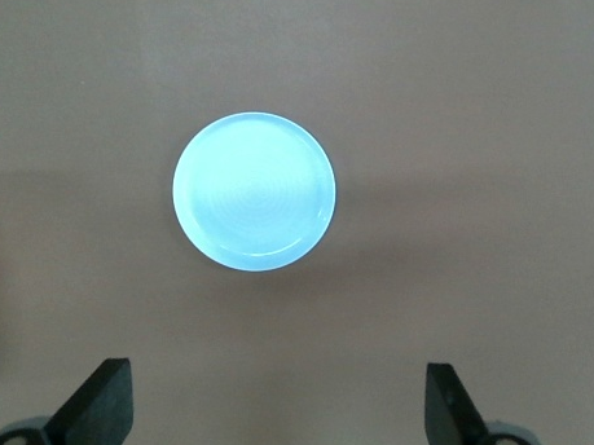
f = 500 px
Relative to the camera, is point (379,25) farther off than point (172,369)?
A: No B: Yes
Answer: A
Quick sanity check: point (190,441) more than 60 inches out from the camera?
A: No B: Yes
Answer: A
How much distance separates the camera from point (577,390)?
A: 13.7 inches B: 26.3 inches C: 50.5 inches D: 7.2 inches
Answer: B
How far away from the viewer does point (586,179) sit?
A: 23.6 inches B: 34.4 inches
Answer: A
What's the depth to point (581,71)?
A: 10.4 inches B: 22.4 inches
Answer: B
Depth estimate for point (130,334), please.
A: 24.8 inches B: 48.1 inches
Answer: A
